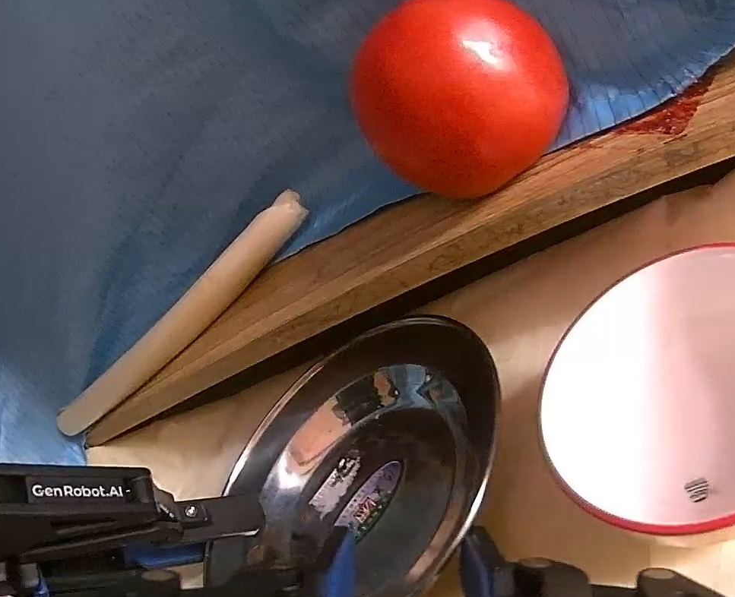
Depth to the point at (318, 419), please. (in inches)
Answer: 9.8
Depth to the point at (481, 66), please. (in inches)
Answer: 6.0
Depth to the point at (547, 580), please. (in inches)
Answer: 3.2
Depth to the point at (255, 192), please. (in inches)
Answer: 11.3
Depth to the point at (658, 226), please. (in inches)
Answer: 7.5
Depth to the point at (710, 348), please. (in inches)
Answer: 5.3
